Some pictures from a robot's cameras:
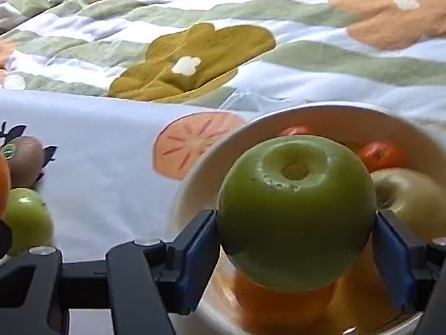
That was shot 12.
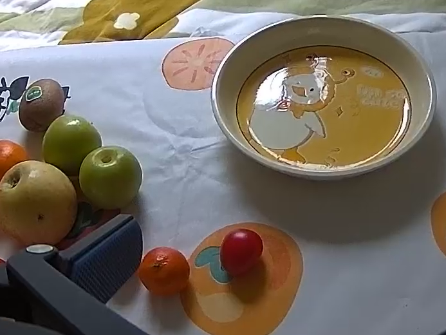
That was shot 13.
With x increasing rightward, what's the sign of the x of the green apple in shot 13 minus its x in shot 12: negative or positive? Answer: negative
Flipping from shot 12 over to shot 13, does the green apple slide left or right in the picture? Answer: left
